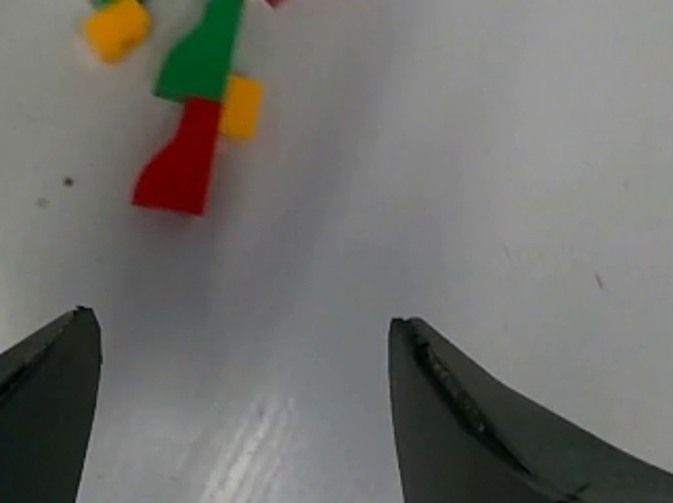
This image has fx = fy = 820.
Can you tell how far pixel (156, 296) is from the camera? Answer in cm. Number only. 23.5
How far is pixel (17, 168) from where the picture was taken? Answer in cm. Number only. 22.2
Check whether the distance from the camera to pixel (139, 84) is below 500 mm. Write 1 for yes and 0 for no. 1
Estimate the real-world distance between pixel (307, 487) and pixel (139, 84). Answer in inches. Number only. 5.1
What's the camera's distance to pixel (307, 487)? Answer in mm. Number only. 249
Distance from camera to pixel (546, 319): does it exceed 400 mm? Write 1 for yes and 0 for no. 0
